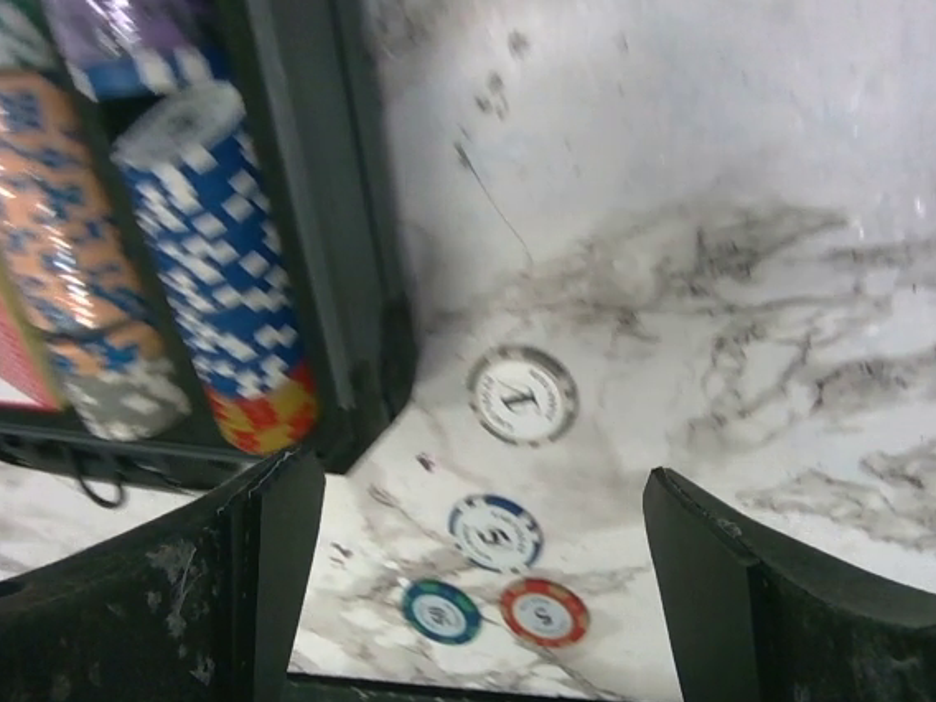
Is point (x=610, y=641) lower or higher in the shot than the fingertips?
lower
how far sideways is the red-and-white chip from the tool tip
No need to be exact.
right by 24 millimetres
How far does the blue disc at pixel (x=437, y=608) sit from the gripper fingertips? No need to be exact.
180 millimetres
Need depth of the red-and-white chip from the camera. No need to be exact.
286 millimetres
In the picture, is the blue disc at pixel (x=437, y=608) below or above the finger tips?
below
